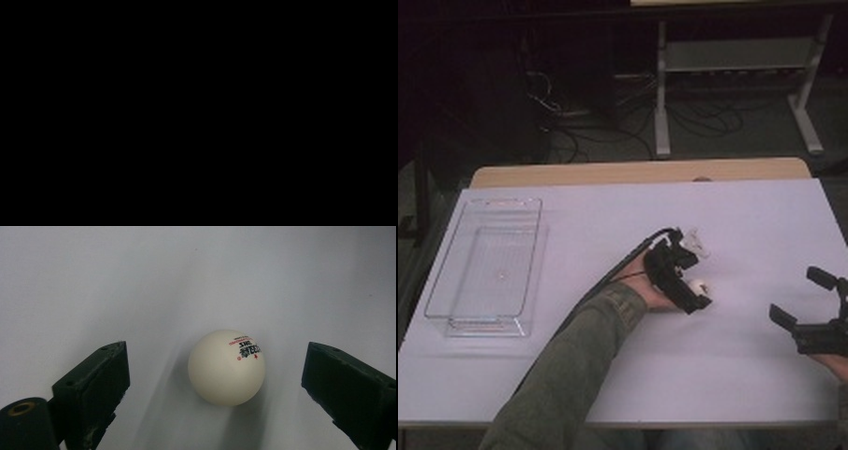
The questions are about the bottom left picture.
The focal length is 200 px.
What width must the gripper clear to close on the ball @ (226, 366)? -> 1.5 inches
